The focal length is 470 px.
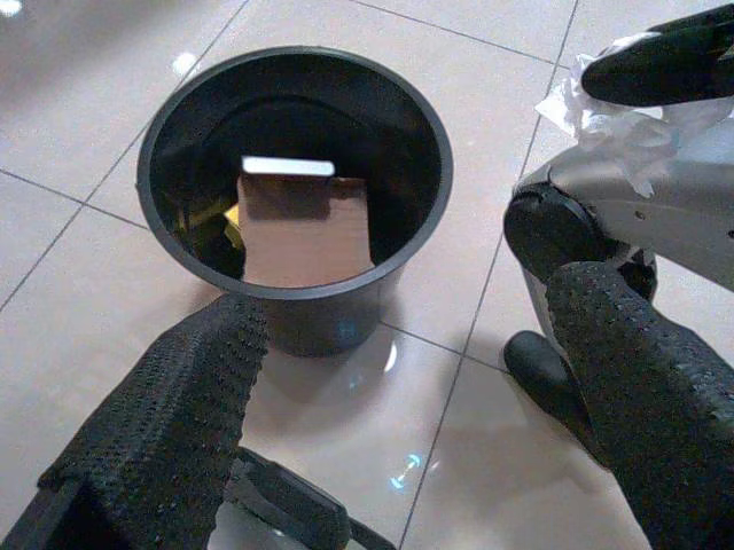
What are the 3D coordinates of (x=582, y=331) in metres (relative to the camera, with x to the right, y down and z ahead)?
(0.041, 0.010, 0.089)

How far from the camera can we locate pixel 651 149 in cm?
21.8

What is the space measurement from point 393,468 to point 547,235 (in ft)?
1.140

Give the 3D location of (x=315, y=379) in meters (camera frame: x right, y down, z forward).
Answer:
(-0.067, 0.128, 0.579)

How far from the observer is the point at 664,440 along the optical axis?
6.6 centimetres

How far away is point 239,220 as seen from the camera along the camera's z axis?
0.512m

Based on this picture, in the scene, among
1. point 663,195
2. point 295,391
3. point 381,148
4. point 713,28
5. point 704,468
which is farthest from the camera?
point 295,391

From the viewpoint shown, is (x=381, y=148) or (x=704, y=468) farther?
(x=381, y=148)

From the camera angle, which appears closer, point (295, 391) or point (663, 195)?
point (663, 195)

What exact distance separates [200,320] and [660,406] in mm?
75

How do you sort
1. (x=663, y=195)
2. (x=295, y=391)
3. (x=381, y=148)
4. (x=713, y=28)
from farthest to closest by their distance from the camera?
1. (x=295, y=391)
2. (x=381, y=148)
3. (x=663, y=195)
4. (x=713, y=28)

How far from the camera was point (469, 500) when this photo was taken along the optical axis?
539mm

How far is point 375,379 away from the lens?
23.13 inches

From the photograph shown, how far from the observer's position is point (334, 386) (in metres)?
0.579

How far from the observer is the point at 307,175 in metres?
0.475

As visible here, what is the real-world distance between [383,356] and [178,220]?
0.304m

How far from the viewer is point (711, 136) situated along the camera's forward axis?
20.2 centimetres

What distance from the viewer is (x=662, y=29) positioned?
19.6 centimetres

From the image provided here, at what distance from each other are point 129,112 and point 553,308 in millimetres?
780

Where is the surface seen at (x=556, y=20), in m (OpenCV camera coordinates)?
(0.340, -0.469, 0.841)

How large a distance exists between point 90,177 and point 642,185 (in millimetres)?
696

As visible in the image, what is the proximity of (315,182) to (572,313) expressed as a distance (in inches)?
18.46

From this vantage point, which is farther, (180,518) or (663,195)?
(663,195)
